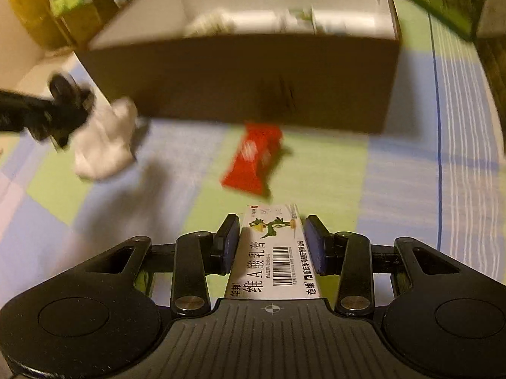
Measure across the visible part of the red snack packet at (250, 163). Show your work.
Physical span ~ 6.5 cm
Edge pixels: (241, 189), (264, 124)
Span in the image = sqrt((264 - 241)**2 + (189 - 124)**2) = 69 px
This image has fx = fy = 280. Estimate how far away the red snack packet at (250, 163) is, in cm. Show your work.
Depth = focal length * physical span / span in the image = 280 * 6.5 / 69 = 26.4 cm
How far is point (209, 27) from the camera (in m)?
0.392
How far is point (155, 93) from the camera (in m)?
0.288
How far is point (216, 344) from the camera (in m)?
0.044
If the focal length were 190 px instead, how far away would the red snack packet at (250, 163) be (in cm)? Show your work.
Depth = focal length * physical span / span in the image = 190 * 6.5 / 69 = 17.9 cm
